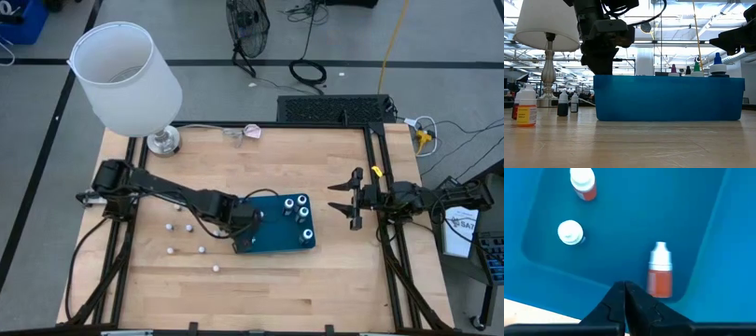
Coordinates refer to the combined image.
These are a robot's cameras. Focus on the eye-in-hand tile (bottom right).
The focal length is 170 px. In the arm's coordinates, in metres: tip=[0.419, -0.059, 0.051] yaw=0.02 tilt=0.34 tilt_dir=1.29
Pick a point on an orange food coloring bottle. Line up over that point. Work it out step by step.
Orange food coloring bottle: pixel (659, 272)
Spot straight below the gripper: (612, 274)
Offset right in the picture ≈ 0.042 m
Offset up in the picture ≈ 0.002 m
Picture right, in the arm's axes = (cos(yaw), sin(yaw)) = (cos(0.02), sin(0.02)) = (1.000, 0.020)
Picture up, in the arm's axes = (-sin(yaw), cos(yaw)) = (-0.020, 1.000)
Move = offset right × picture right + offset up × picture up = 0.042 × (1.000, 0.020) + 0.002 × (-0.020, 1.000) = (0.042, 0.003) m
Goal = tip + move = (0.419, -0.059) + (0.042, 0.003) = (0.461, -0.056) m
Distance to move = √(0.042² + 0.003²) = 0.042 m
Lined up before moving (within 0.02 m)? 0.042 ≥ 0.02, so no
